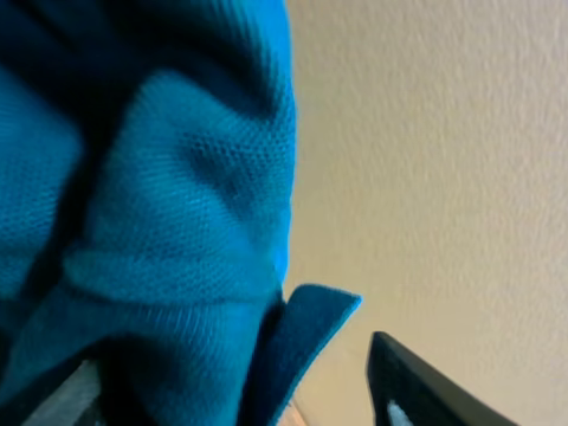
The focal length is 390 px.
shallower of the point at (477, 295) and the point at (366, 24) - the point at (366, 24)
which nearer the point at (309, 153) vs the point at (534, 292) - the point at (309, 153)
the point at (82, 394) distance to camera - 68 millimeters
